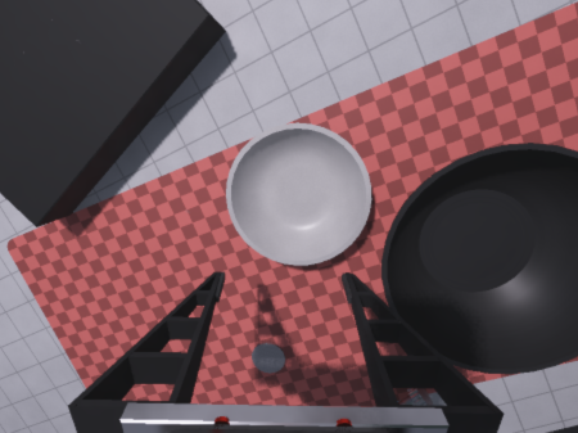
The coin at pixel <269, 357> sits ten inches from the camera.
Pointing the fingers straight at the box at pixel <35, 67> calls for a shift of six inches to the left and four inches up.
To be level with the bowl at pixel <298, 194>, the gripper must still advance two inches.
